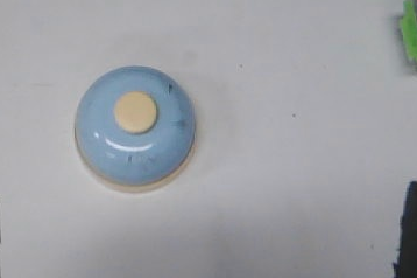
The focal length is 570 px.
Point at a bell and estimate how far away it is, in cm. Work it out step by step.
Pixel: (135, 130)
Edges: (135, 67), (135, 191)
Size in the image = 191 - 67 = 124 px
True size ≈ 6.2 cm
Distance = focal length · true size / size in the image = 570 · 6.2 / 124 = 28.5 cm
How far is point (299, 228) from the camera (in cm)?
29.6
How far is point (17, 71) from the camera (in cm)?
31.0
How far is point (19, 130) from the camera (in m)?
0.30
